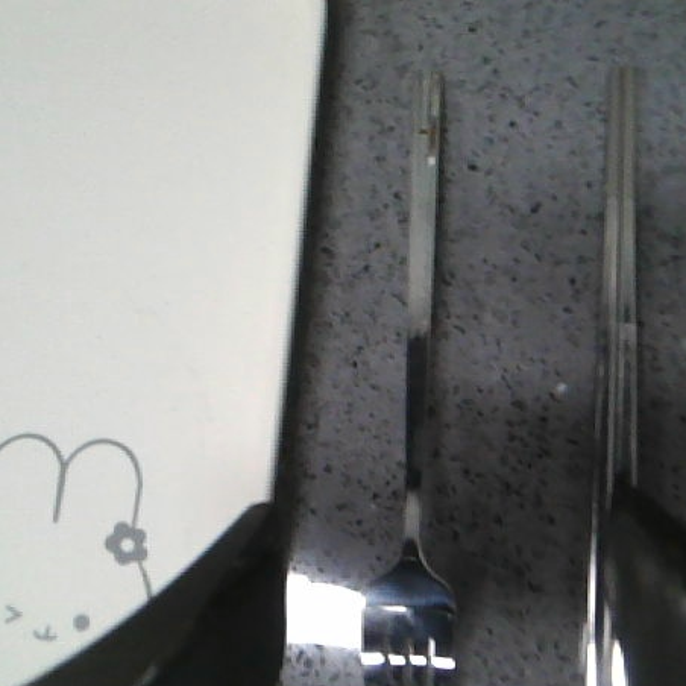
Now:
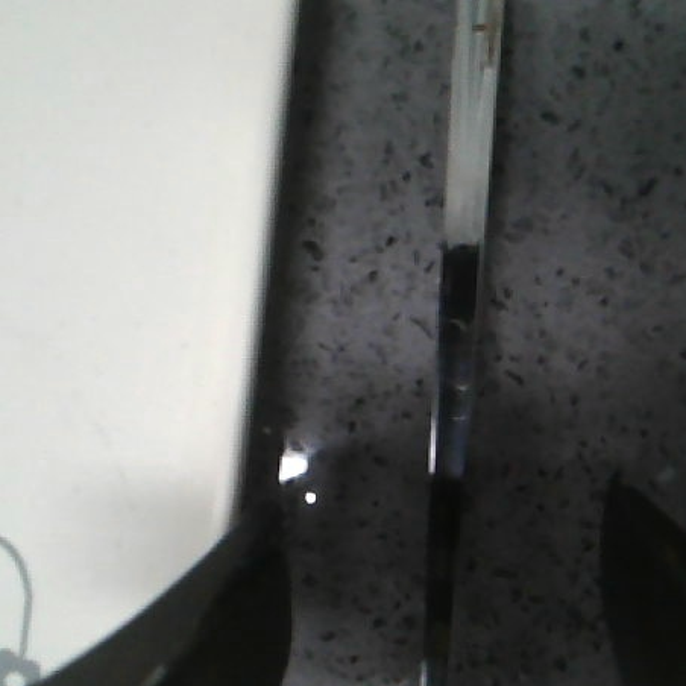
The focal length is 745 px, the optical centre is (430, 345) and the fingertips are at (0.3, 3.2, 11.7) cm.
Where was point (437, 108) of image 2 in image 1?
[404, 165]
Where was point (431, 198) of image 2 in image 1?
[402, 218]
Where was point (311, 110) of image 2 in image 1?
[326, 168]
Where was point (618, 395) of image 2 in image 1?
[526, 337]
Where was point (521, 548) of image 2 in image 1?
[468, 441]
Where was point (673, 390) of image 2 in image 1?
[560, 333]
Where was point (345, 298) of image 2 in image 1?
[349, 282]
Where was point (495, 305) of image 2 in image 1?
[445, 283]
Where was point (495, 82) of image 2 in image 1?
[436, 164]
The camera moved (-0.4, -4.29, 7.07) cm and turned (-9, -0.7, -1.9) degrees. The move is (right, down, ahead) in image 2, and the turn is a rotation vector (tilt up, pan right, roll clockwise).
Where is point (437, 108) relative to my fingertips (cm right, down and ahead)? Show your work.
Same point in image 1: (404, 165)
Lens distortion: small
With the camera's turn undone = (404, 165) rotated by (9, 0.7, 1.9) degrees = (420, 35)
Parallax in y = 35 - 108 = -73 px
Pixels from centre = 35 - 345 = -310 px
Depth = (focal length · move down - pixels from centre · move ahead) / parallax = (745 · (-4.29) - (-310) · 7.07) / (-73) = (-3196.05 - (-2191.7)) / (-73) = -1004.35 / (-73) = 13.8 cm
Right of the camera = (x - centre x) · depth / focal length = (437 - 430) · 13.8 / 745 = 0.1 cm
Down from the camera = (y - centre y) · depth / focal length = (108 - 345) · 13.8 / 745 = -4.4 cm
Offset = (right, down, depth) - fingertips = (0.1, -4.4, 13.8) - (0.3, 3.2, 11.7) = (-0.2, -7.6, 2.1) cm
Is that point where the fingertips would close? no
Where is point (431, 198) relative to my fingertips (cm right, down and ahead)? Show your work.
Same point in image 1: (402, 218)
Lens distortion: small
With the camera's turn undone = (402, 218) rotated by (9, 0.7, 1.9) degrees = (417, 93)
Parallax in y = 93 - 198 = -105 px
Pixels from centre = 93 - 345 = -252 px
Depth = (focal length · move down - pixels from centre · move ahead) / parallax = (745 · (-4.29) - (-252) · 7.07) / (-105) = (-3196.05 - (-1781.64)) / (-105) = -1414.41 / (-105) = 13.5 cm
Right of the camera = (x - centre x) · depth / focal length = (431 - 430) · 13.5 / 745 = 0.0 cm
Down from the camera = (y - centre y) · depth / focal length = (198 - 345) · 13.5 / 745 = -2.7 cm
Offset = (right, down, depth) - fingertips = (0.0, -2.7, 13.5) - (0.3, 3.2, 11.7) = (-0.3, -5.9, 1.8) cm
Is that point where the fingertips would close? no
